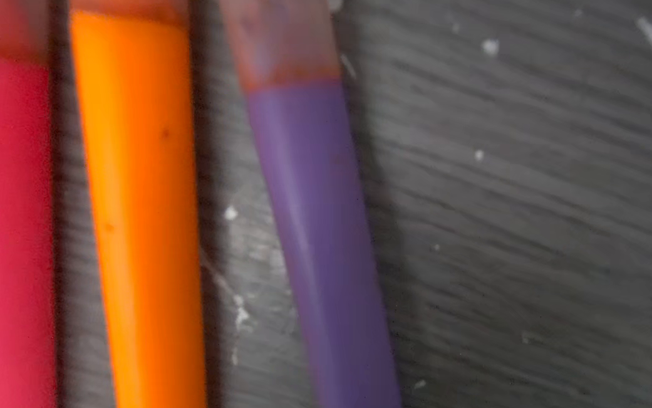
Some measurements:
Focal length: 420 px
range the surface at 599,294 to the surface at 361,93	0.06 metres
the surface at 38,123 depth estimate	0.08 metres
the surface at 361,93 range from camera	0.07 metres
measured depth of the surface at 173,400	0.08 metres
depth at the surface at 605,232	0.07 metres
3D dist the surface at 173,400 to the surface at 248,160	0.04 metres
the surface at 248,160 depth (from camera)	0.08 metres
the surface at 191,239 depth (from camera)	0.08 metres
